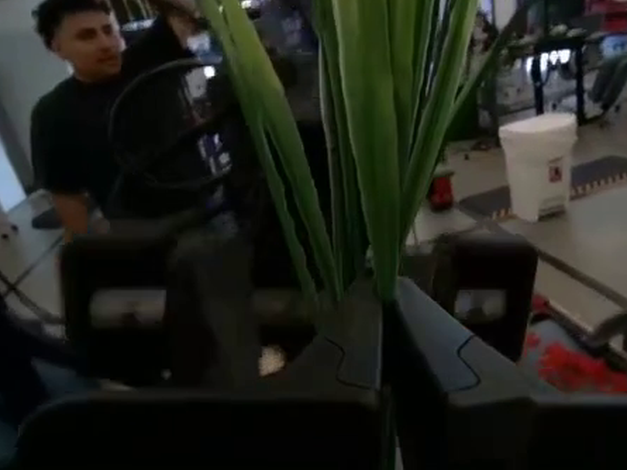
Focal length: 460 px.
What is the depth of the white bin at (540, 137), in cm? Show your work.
Physical span ≈ 63.9 cm
Opposite edges: (536, 117), (552, 212)
Span in the image = sqrt((552 - 536)^2 + (212 - 117)^2) = 96 px
Distance = focal length * physical span / span in the image = 460 * 63.9 / 96 = 306.2 cm
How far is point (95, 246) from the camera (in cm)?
15.7
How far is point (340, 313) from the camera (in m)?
0.084
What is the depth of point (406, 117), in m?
0.102
